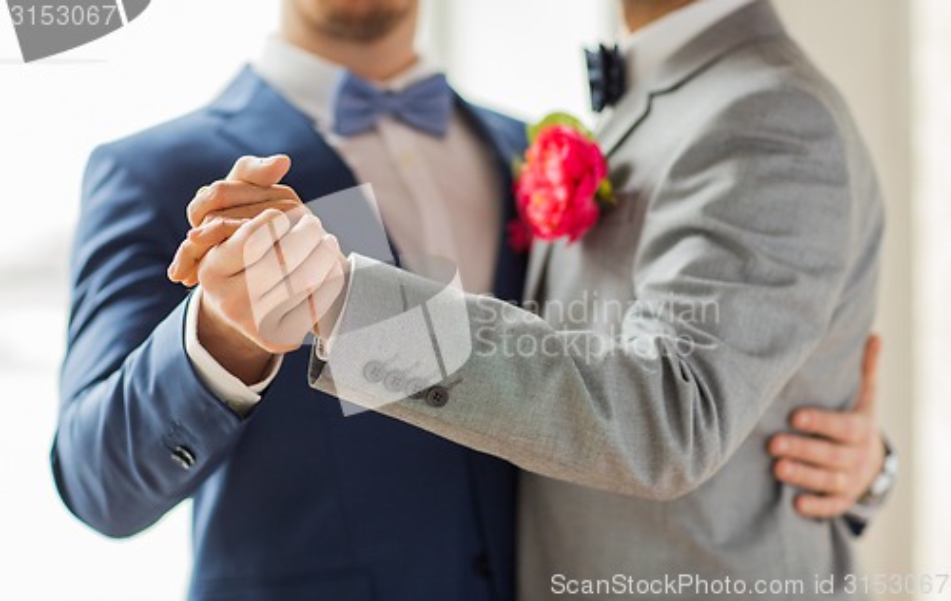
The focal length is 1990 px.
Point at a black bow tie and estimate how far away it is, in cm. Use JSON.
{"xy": [605, 77], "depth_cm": 180.6}
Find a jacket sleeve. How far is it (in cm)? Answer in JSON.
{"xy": [666, 347], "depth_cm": 153.6}
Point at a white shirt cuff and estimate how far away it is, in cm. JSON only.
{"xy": [219, 373], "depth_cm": 149.7}
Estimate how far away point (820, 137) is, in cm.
163.1
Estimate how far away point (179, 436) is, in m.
1.553
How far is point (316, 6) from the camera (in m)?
1.821
